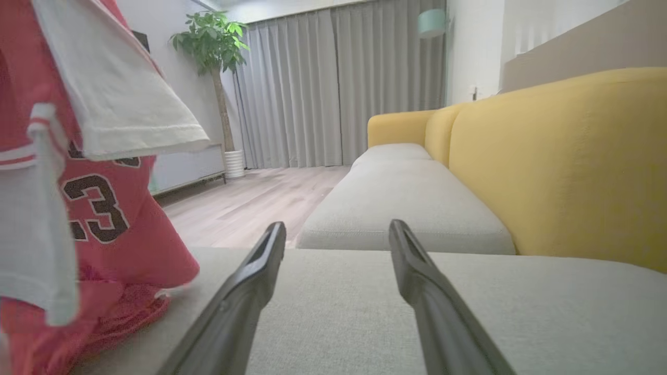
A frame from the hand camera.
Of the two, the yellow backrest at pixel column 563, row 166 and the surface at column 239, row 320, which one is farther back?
yellow backrest at pixel column 563, row 166

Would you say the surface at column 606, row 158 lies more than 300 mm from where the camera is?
yes

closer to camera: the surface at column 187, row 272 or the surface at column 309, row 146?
surface at column 187, row 272

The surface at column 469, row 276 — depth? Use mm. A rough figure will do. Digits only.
375

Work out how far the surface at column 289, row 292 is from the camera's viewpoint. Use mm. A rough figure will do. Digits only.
361

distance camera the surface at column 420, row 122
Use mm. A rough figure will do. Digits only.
2707

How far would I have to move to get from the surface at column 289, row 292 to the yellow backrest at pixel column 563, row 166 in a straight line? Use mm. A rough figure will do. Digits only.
573

